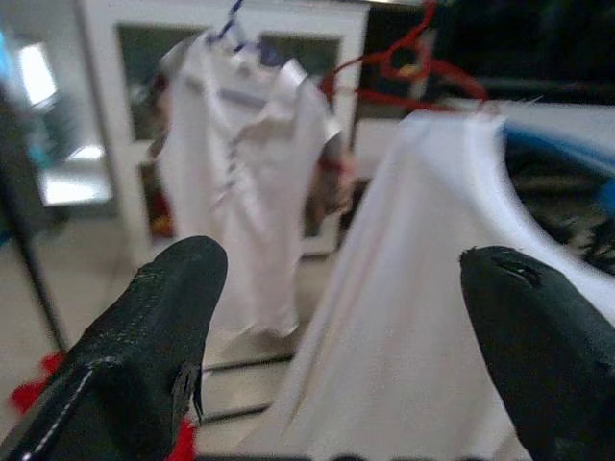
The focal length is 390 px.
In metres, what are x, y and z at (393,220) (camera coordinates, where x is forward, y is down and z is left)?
(0.348, -0.010, -0.073)

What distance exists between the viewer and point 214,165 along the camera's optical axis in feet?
2.089

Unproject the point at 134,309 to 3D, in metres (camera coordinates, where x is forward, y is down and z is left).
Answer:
(0.065, 0.013, 0.030)

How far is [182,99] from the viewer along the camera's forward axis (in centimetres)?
62.3

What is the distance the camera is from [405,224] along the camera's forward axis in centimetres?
34.0

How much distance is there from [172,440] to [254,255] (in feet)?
2.079

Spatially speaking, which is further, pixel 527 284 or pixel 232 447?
pixel 232 447

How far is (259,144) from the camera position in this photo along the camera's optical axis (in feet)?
1.966

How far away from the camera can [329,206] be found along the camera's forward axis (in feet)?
1.931

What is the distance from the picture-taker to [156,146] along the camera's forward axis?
70.2cm

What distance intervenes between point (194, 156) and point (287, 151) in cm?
17.7

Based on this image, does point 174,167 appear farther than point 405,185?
Yes

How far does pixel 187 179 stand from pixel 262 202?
0.471 ft

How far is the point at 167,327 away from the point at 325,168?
0.508 meters

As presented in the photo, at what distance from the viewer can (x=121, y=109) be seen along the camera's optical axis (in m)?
0.983

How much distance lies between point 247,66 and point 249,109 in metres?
0.061

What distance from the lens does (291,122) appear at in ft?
1.811

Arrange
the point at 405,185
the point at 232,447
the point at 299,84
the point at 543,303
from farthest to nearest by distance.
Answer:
the point at 232,447, the point at 299,84, the point at 405,185, the point at 543,303

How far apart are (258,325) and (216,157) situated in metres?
0.351

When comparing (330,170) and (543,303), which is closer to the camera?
(543,303)

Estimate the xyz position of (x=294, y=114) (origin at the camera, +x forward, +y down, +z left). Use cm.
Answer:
(54.5, -16.4, 2.4)

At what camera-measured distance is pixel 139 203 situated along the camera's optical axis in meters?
1.107

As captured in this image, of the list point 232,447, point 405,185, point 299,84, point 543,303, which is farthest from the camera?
point 232,447
